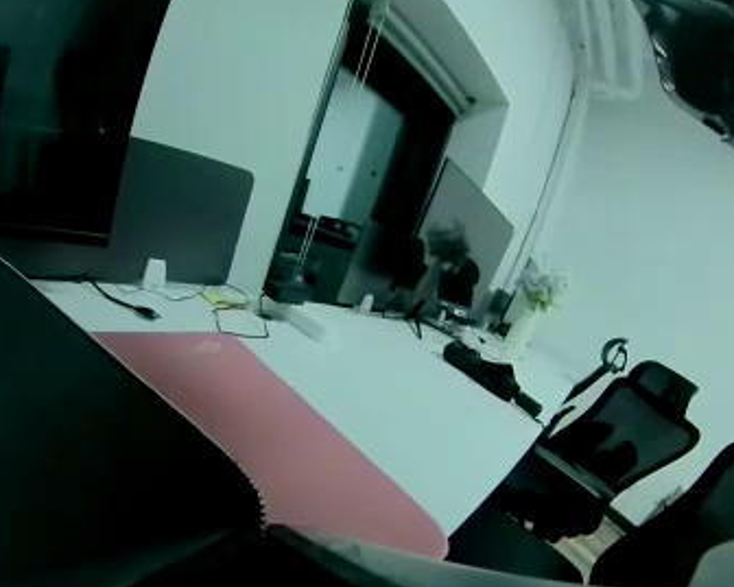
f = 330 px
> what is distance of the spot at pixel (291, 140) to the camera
Around 913 millimeters.
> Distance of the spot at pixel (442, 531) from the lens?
Its depth is about 257 millimeters.
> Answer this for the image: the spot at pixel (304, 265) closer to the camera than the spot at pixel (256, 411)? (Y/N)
N
